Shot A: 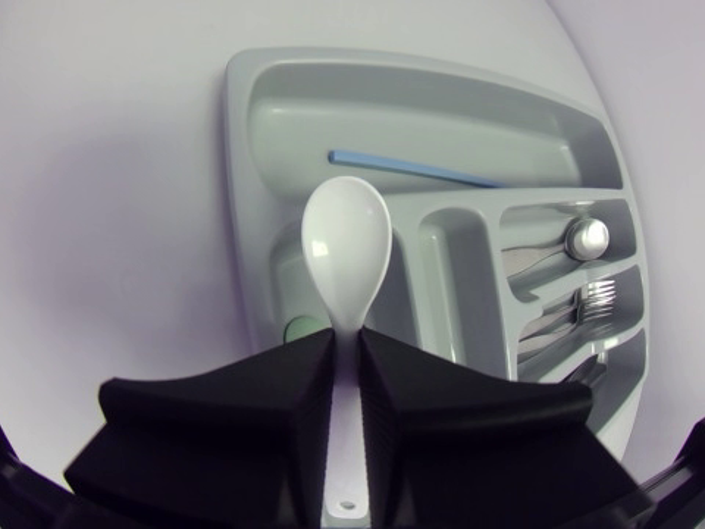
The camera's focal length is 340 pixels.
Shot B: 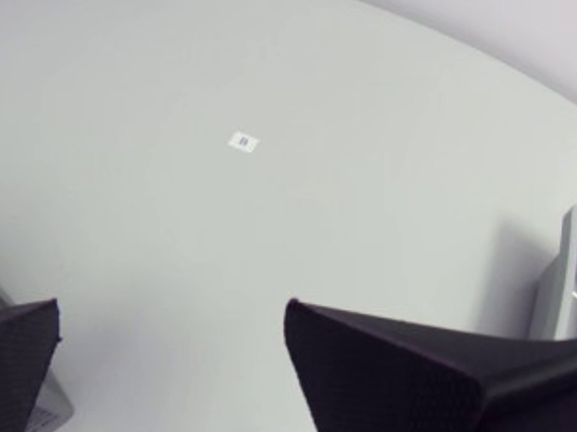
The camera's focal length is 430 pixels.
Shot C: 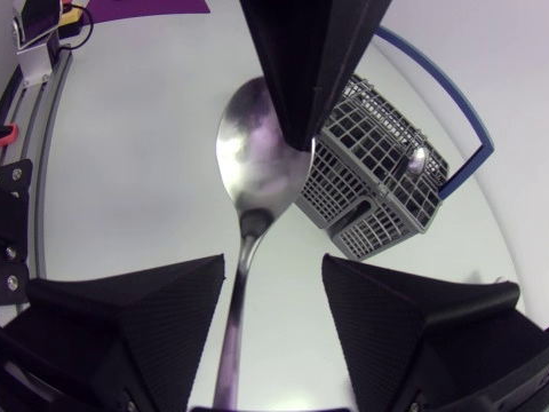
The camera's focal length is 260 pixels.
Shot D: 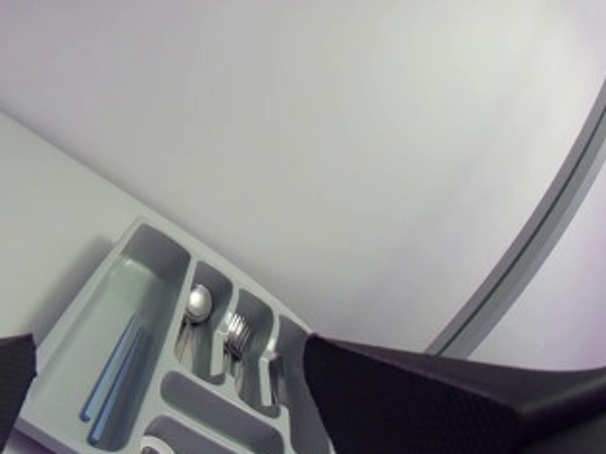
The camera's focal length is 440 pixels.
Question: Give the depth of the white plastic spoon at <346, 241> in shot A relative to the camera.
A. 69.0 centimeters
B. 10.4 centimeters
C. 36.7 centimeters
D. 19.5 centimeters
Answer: B. 10.4 centimeters

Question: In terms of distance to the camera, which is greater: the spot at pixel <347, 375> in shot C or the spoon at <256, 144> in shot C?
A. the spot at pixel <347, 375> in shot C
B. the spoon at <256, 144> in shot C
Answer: A. the spot at pixel <347, 375> in shot C

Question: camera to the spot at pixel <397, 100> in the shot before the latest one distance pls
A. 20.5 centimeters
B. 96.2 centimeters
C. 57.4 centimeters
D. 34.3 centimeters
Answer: C. 57.4 centimeters

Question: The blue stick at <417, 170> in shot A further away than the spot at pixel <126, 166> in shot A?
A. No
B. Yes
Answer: B. Yes

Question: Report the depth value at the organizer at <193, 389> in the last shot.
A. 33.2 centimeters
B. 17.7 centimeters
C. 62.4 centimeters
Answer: A. 33.2 centimeters

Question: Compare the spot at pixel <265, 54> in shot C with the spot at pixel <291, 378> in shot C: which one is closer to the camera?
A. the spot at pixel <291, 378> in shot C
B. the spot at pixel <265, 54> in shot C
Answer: B. the spot at pixel <265, 54> in shot C

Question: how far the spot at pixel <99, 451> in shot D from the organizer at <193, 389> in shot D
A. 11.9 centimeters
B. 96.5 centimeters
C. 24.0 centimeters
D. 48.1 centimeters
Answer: A. 11.9 centimeters

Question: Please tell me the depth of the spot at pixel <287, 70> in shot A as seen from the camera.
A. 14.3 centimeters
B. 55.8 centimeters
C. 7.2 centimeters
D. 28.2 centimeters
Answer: A. 14.3 centimeters

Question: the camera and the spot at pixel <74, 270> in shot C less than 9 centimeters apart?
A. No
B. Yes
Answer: A. No

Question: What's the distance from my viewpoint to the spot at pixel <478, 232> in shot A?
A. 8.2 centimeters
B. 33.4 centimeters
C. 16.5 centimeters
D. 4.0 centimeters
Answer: C. 16.5 centimeters

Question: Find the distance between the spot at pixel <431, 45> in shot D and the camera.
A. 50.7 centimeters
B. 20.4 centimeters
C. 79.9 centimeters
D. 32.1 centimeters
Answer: C. 79.9 centimeters

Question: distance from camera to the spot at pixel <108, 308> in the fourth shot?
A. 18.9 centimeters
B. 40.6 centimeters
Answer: B. 40.6 centimeters

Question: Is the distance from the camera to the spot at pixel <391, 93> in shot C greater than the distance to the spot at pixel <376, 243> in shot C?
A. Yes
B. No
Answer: A. Yes

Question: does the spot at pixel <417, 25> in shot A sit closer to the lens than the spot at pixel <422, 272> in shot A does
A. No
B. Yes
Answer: A. No

